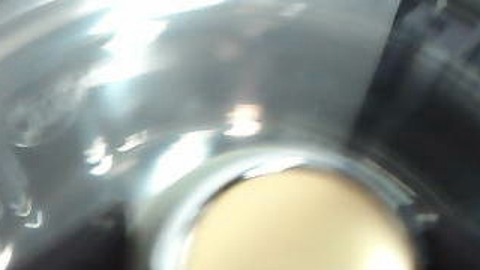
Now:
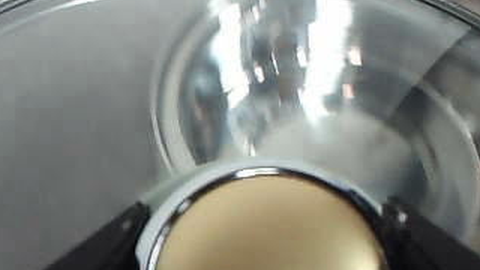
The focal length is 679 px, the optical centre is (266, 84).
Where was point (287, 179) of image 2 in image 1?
moved
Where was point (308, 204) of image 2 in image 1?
moved
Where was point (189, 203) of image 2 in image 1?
moved
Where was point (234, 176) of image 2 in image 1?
moved
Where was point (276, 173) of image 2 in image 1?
moved
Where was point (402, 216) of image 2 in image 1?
on the gripper
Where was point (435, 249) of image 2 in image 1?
on the gripper
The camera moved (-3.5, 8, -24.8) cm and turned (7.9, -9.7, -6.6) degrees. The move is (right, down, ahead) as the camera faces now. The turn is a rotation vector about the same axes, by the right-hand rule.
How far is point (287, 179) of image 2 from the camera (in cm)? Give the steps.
Same point in image 1: it moved, so can't triangulate
Depth ≈ 11.3 cm
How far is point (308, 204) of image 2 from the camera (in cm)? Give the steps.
Same point in image 1: it moved, so can't triangulate
Depth ≈ 11.0 cm
